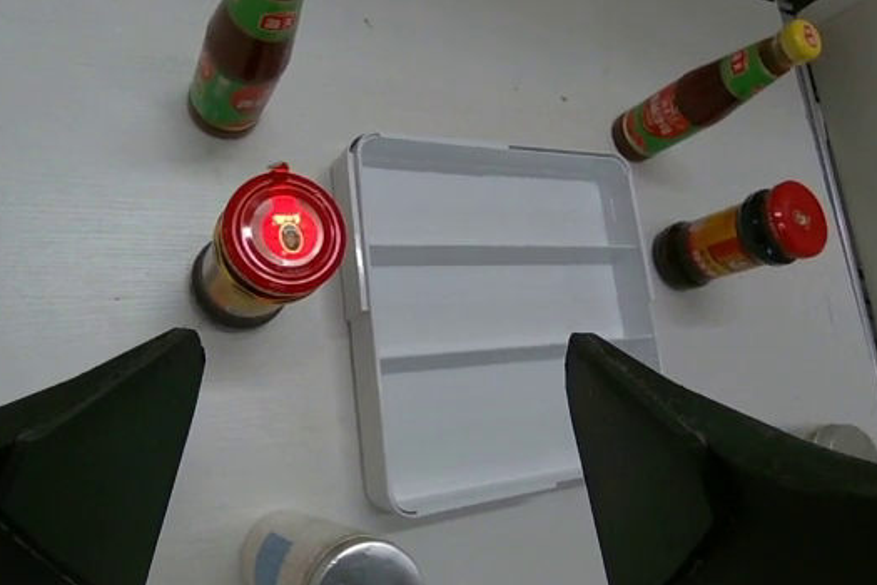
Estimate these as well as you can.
measured distance the red-lidded jar @ (x=276, y=248) to the tray @ (x=491, y=253) (mm) ... 243
the red-lidded jar @ (x=276, y=248) width (real) (mm) ... 59
more distant: the red-lidded jar @ (x=276, y=248) or the tray @ (x=491, y=253) ... tray
